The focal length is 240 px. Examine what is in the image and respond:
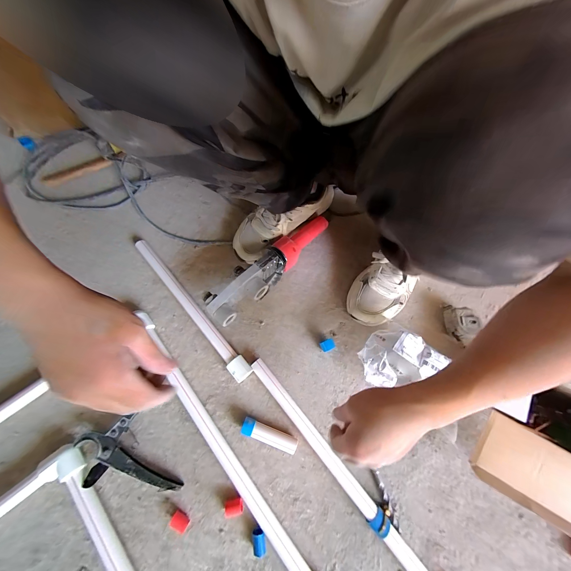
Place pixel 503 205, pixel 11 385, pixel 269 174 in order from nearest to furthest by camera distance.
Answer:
pixel 503 205
pixel 269 174
pixel 11 385

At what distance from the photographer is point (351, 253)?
1.947ft

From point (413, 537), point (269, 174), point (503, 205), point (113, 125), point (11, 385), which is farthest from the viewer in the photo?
point (11, 385)

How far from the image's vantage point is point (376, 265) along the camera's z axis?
50.5 cm

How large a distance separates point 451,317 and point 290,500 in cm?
46.3

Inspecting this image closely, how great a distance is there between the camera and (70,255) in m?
0.548

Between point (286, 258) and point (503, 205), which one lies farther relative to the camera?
point (286, 258)

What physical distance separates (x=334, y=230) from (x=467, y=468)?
54.5 centimetres

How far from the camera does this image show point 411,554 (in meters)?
0.387

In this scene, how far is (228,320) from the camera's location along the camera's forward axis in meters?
0.440

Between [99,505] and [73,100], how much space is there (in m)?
0.556

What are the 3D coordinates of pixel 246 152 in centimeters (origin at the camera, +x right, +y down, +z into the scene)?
(-4.1, -14.1, 25.5)

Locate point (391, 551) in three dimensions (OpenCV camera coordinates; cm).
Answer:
(17.3, 43.4, 39.3)

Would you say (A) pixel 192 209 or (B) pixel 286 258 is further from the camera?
(A) pixel 192 209

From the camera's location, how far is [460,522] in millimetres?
409

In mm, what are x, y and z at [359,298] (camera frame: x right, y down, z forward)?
(154, 27, 502)

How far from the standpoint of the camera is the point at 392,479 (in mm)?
428

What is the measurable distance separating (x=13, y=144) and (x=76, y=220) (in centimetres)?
32.2

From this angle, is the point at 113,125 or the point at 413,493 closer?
the point at 113,125

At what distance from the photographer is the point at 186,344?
1.623 feet

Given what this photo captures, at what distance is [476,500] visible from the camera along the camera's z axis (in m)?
0.424

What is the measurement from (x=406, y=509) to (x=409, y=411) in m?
0.290

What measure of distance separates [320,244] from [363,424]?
0.414m
